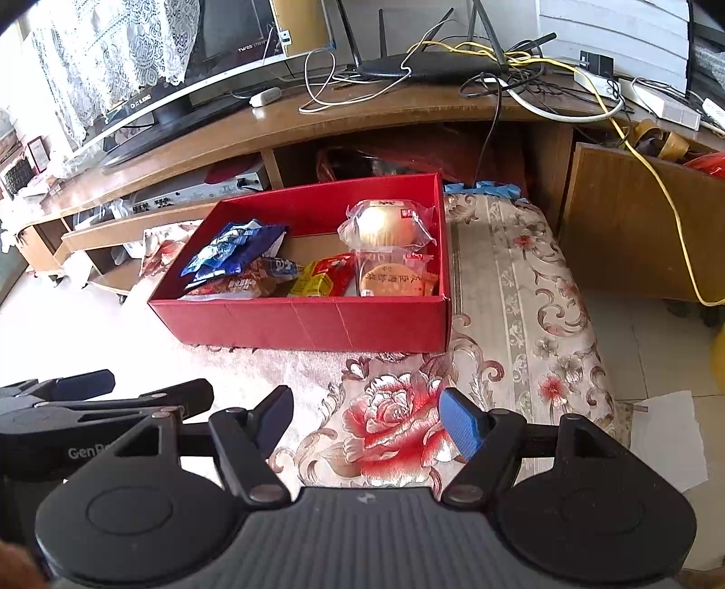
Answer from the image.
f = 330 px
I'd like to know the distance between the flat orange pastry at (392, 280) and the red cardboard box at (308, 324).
~7.6 cm
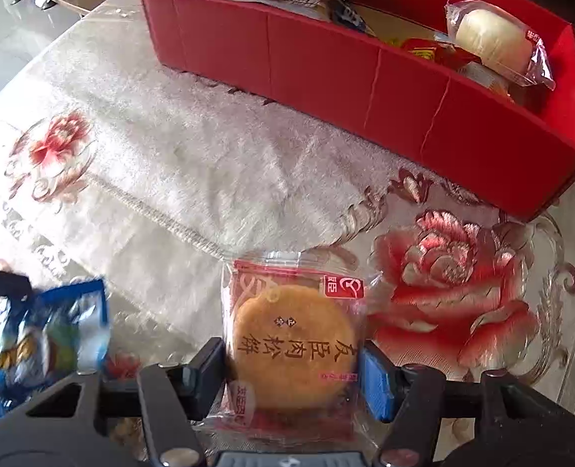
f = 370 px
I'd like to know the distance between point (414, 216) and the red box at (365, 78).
~7.7 cm
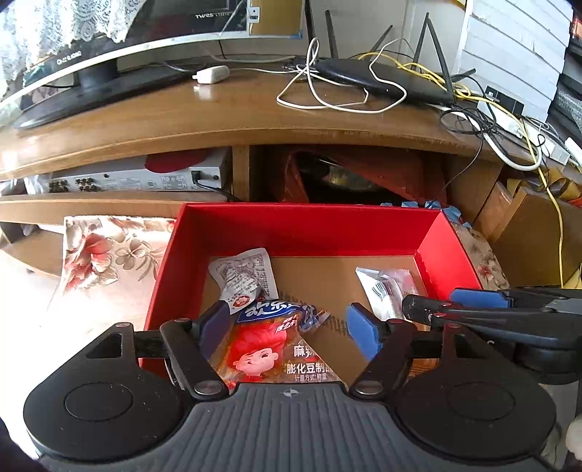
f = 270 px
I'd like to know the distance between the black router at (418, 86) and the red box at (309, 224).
~31.0 cm
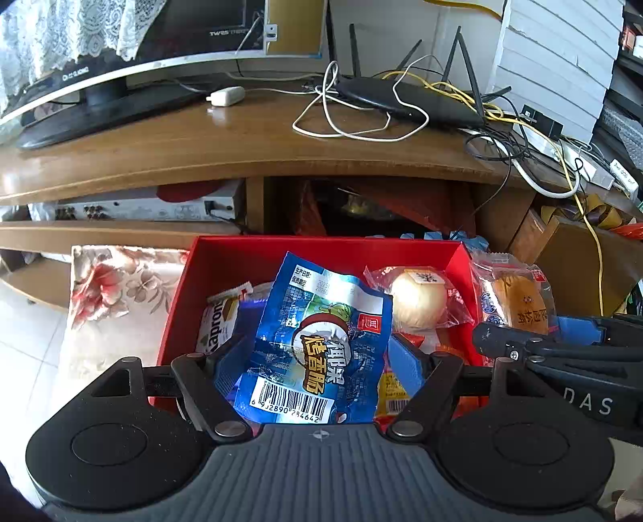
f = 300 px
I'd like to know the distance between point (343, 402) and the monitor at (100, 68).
~60.8 cm
